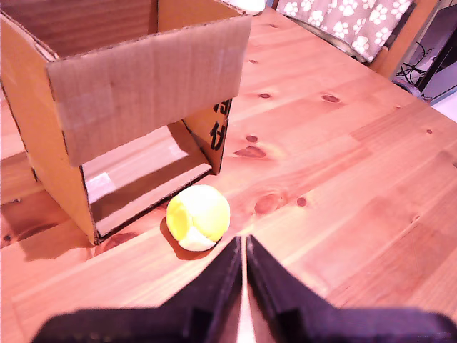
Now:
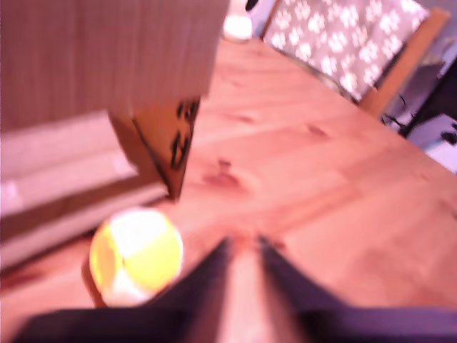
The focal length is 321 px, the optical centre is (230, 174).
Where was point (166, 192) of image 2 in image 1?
[210, 167]
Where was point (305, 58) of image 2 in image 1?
[317, 24]
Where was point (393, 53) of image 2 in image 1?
[402, 13]
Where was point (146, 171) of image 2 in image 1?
[193, 153]
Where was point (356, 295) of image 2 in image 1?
[363, 234]
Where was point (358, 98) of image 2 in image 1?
[370, 58]
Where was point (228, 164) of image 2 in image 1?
[255, 139]
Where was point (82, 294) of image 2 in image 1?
[164, 243]
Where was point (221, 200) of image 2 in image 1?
[252, 169]
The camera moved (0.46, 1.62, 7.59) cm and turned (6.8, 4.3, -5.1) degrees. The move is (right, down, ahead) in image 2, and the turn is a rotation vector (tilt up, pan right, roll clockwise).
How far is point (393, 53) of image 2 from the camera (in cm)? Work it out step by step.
In image 1: (402, 13)
Lens distortion: small
Without the rotation = (402, 13) rotated by (-6.8, -4.3, 5.1) degrees = (376, 76)
Parallax in y = 76 − 53 = 23 px
Pixels from centre = 76 − 174 = -98 px
Depth = (focal length × move down − pixels from centre × move ahead) / parallax = (321 × 1.62 − (-98) × 7.59) / 23 = (520.02 − (-743.82)) / 23 = 1263.84 / 23 = 54.9 cm
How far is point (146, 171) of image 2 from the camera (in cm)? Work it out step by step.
In image 1: (193, 153)
Lens distortion: small
Without the rotation = (193, 153) rotated by (-6.8, -4.3, 5.1) degrees = (169, 187)
Parallax in x = 169 − 146 = 23 px
Pixels from centre = 169 − 230 = -61 px
Depth = (focal length × move right − pixels from centre × move ahead) / parallax = (321 × 0.46 − (-61) × 7.59) / 23 = (147.66 − (-462.99)) / 23 = 610.65 / 23 = 26.6 cm
